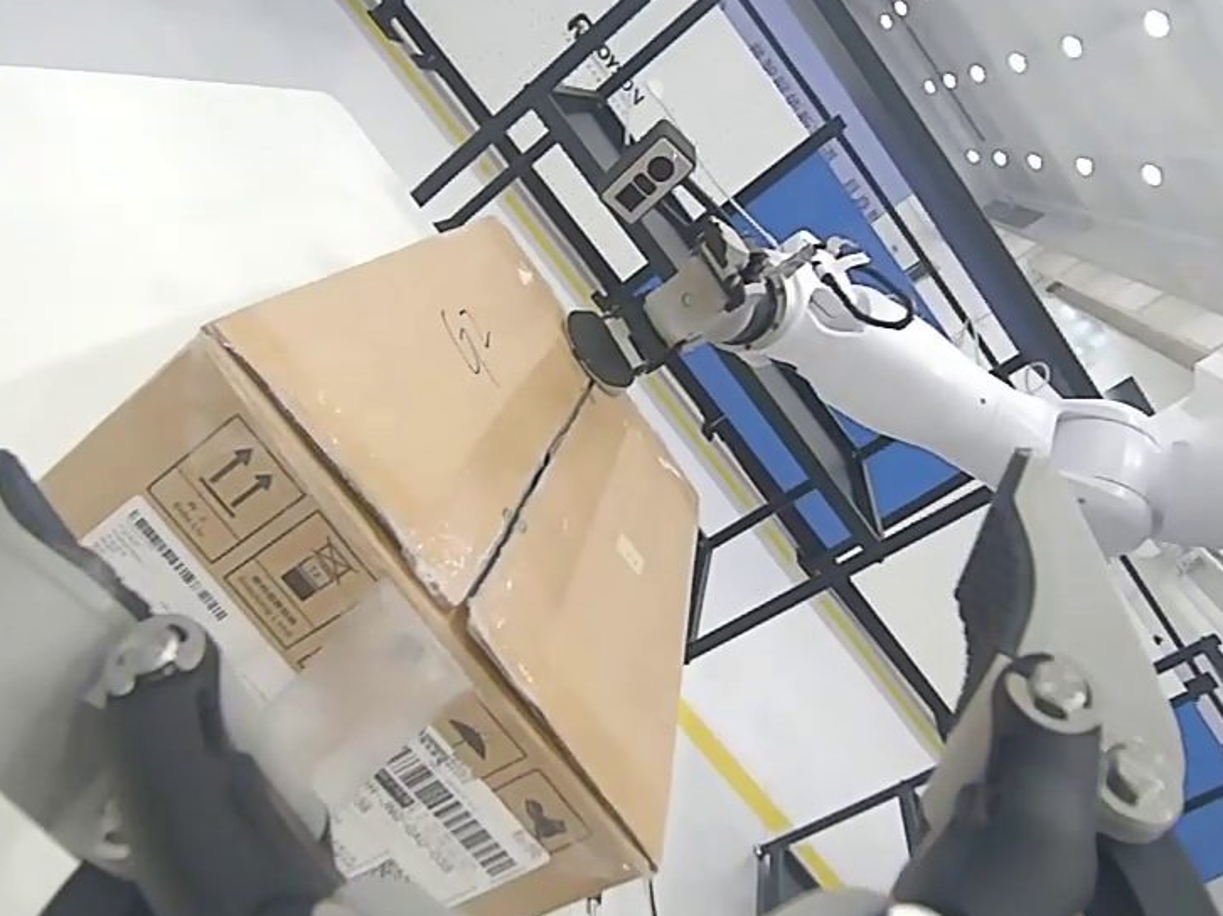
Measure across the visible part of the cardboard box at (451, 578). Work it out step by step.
True size ≈ 23.2 cm
Edges: (237, 313), (661, 838)
Size in pixels = √((661 - 237)² + (838 - 313)²) = 675 px
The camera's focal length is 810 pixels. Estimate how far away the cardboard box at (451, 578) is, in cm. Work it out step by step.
Distance from the camera = focal length × true size / size in pixels = 810 × 23.2 / 675 = 27.8 cm
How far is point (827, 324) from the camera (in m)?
0.609
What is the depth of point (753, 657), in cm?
256.5
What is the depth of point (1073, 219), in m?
6.153
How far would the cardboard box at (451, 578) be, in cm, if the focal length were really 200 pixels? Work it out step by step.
Distance from the camera = focal length × true size / size in pixels = 200 × 23.2 / 675 = 6.9 cm
